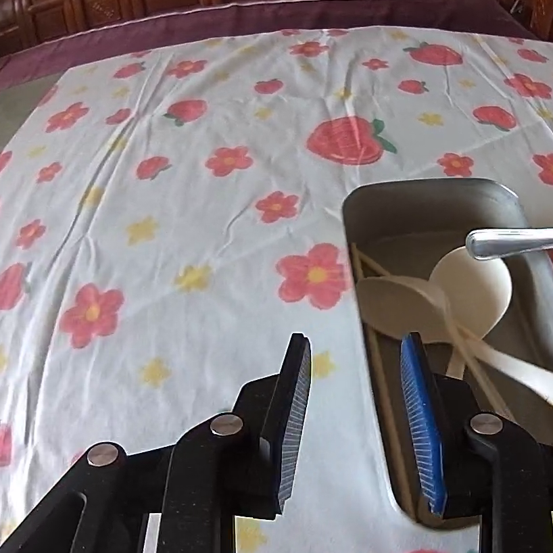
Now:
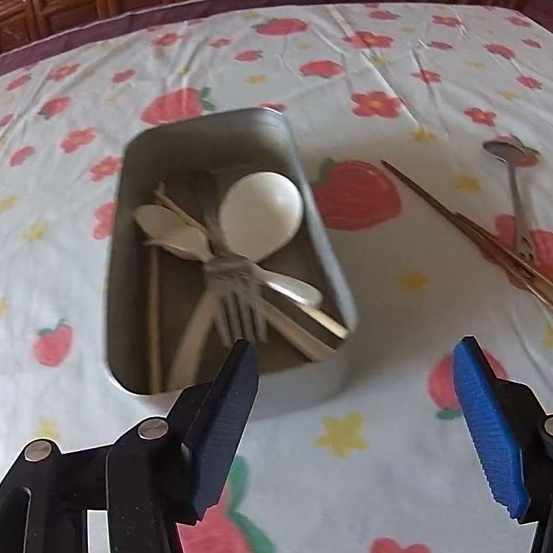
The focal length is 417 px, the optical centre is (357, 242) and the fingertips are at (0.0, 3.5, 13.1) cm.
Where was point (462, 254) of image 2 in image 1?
out of view
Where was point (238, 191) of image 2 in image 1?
[448, 262]
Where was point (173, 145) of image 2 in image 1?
[388, 205]
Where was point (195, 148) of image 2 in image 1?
[408, 211]
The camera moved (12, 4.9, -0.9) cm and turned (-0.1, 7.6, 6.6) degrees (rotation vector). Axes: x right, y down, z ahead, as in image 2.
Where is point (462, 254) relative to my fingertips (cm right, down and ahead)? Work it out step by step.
In image 1: out of view, so can't triangulate
Depth by eye ~ 28.5 cm
Right of the camera ~ 7.4 cm
Down from the camera ~ 0.8 cm
Offset = (right, down, depth) - fingertips = (7.4, 0.8, 28.5) - (0.0, 3.5, 13.1) = (7.4, -2.7, 15.4) cm
Between the fingers? no
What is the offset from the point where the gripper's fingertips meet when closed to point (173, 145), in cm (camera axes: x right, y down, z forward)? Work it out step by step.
In image 1: (388, 205)
Lens distortion: too large to triangulate
Depth by eye ~ 29.2 cm
Right of the camera ~ -14.1 cm
Down from the camera ~ -7.5 cm
Offset = (right, down, depth) - fingertips = (-14.1, -7.5, 29.2) - (0.0, 3.5, 13.1) = (-14.1, -11.0, 16.1) cm
Between the fingers? no
